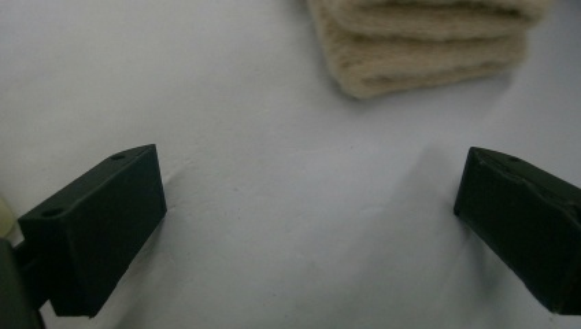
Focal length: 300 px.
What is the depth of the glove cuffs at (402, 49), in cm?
11.4
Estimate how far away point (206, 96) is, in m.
0.113
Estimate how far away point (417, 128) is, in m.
0.110
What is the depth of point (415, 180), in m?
0.101
